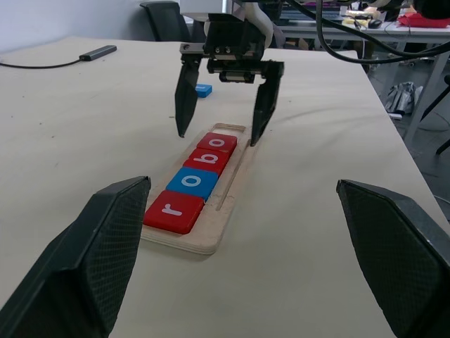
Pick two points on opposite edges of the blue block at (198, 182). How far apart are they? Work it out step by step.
Real size: about 3.5 cm
Endpoints: (174, 176), (213, 187)
Apparent size = sqrt((213 - 174)^2 + (187 - 176)^2) = 41 px
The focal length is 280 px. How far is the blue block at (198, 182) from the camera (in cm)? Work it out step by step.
Distance = focal length * real size / apparent size = 280 * 3.5 / 41 = 23.9 cm
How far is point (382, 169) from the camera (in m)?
0.272
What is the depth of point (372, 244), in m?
0.079
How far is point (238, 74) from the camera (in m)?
0.265
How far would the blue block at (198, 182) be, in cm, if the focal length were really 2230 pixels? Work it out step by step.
Distance = focal length * real size / apparent size = 2230 * 3.5 / 41 = 190.4 cm
